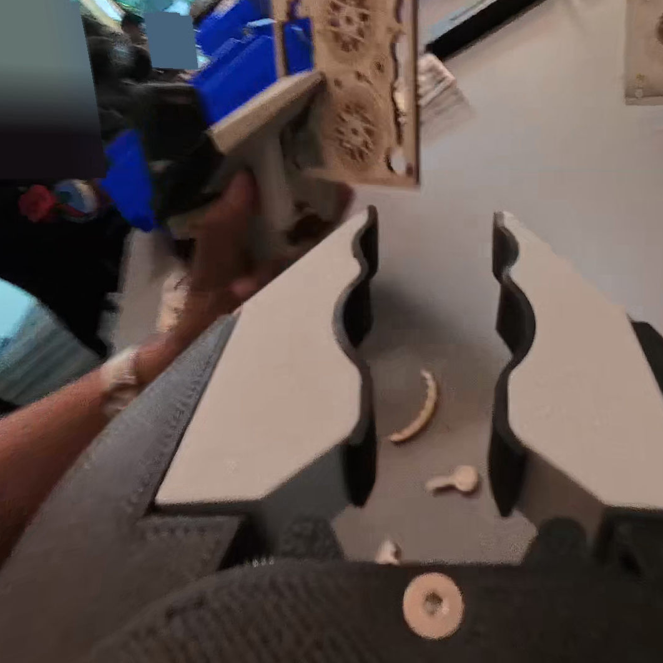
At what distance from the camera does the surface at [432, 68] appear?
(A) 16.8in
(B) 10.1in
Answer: (A)
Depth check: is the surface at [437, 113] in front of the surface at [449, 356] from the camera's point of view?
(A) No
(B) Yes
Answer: (A)
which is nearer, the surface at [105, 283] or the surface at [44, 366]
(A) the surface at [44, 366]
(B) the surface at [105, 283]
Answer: (B)
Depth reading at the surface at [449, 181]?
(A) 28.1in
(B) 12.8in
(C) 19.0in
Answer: (B)
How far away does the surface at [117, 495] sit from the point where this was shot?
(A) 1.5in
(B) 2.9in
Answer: (B)
